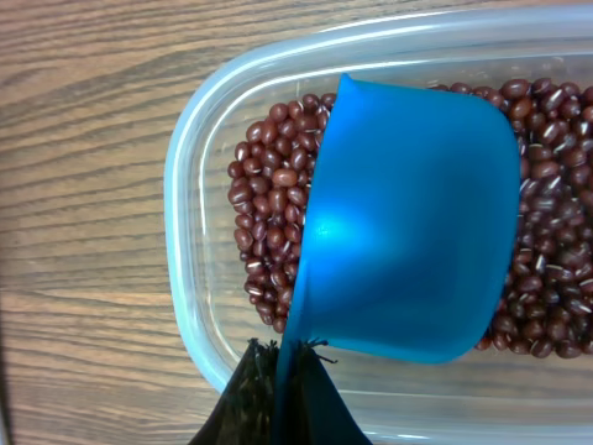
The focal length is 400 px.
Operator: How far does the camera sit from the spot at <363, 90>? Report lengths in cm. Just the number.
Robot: 12.2
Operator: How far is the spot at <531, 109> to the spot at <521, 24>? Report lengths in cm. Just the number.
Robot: 5.2
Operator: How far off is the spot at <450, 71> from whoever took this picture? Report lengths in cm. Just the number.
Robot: 16.9
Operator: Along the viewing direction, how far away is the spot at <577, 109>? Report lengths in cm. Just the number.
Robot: 12.2
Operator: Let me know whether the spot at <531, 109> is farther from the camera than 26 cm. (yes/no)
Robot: No.
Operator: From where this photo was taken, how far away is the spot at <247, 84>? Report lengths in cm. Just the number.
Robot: 17.8
